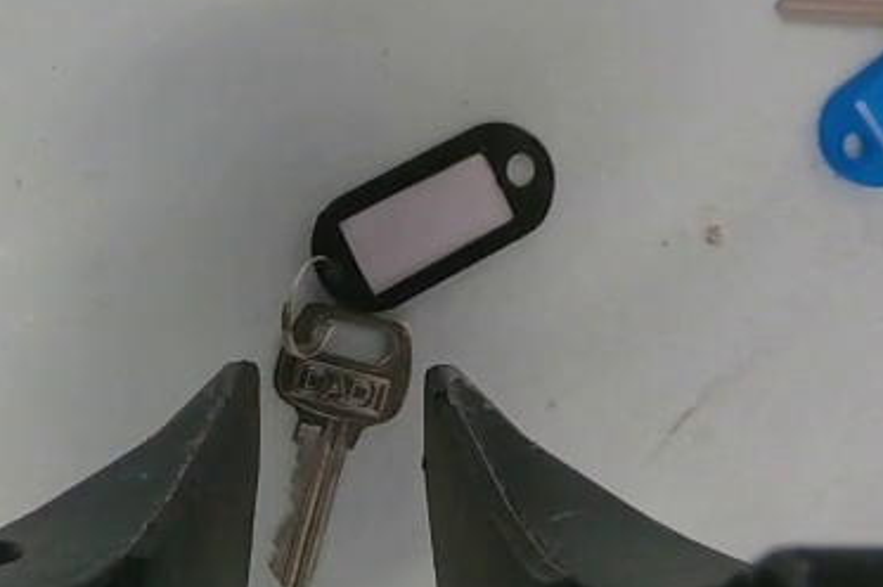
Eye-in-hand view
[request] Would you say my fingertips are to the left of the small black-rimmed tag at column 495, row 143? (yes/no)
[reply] yes
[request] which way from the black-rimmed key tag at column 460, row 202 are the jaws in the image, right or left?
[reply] left
